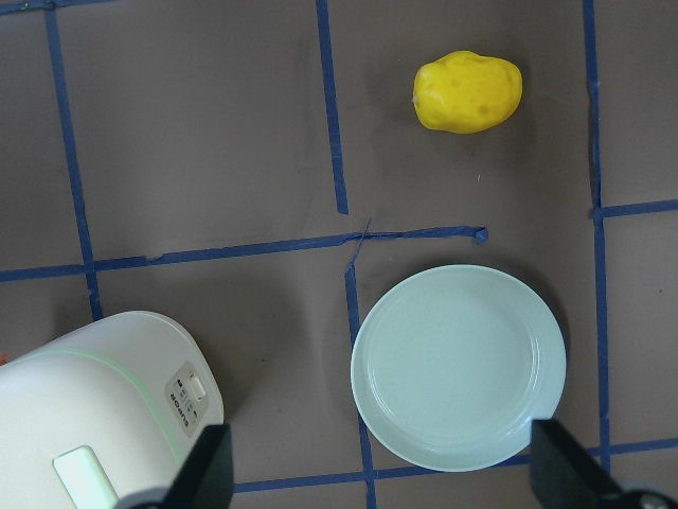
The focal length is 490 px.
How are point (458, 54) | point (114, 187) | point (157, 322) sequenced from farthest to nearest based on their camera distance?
point (114, 187)
point (157, 322)
point (458, 54)

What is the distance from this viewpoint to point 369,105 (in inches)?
17.56

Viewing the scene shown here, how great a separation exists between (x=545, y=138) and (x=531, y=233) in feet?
0.291

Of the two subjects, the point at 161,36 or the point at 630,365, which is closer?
the point at 161,36

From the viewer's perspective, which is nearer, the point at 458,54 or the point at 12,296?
the point at 458,54

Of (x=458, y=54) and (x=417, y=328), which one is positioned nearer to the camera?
(x=458, y=54)

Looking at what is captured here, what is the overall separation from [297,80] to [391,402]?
0.314 metres

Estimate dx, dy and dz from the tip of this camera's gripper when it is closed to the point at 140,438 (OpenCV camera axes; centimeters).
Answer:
(-14.0, 5.8, 14.8)

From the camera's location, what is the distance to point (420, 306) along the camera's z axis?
45.9 centimetres

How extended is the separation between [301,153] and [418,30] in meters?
0.152

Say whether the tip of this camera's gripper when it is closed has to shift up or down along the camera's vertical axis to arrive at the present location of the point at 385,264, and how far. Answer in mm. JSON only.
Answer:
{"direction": "up", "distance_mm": 47}

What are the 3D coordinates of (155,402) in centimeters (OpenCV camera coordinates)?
(-12.8, 10.2, 33.0)

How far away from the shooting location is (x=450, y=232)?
461 mm

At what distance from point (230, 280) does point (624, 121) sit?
0.395m

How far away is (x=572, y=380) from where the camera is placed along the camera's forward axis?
48.2 centimetres

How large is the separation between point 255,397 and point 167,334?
117mm

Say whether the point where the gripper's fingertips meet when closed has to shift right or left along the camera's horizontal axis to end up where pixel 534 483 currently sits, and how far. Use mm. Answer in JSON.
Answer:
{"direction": "right", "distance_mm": 45}

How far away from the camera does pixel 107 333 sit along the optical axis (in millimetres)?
369

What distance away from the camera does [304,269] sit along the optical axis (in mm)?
466

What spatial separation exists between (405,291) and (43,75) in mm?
383

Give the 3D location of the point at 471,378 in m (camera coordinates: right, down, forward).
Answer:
(0.122, 0.122, 0.472)

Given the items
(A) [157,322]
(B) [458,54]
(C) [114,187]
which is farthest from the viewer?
(C) [114,187]

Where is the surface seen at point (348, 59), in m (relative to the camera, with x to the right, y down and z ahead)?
(0.002, -0.172, 0.441)

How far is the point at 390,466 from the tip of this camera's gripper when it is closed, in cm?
36.9

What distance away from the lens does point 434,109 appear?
40.2 centimetres

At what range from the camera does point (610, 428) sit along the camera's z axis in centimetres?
48.8

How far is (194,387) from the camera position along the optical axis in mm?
398
